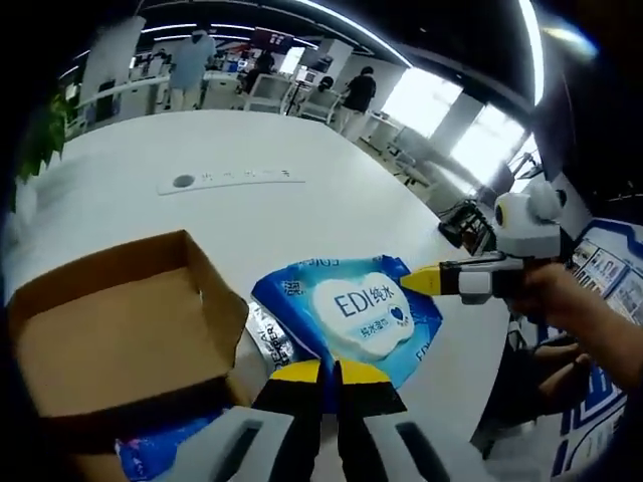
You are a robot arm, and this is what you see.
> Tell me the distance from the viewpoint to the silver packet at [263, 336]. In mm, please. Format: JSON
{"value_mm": 193}
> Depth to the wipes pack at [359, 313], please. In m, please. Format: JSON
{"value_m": 0.150}
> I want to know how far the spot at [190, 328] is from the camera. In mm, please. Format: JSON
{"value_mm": 110}
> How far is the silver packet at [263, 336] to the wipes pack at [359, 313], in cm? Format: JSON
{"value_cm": 10.3}
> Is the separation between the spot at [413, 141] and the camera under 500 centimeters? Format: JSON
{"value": true}
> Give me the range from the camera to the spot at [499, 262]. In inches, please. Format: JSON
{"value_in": 6.2}
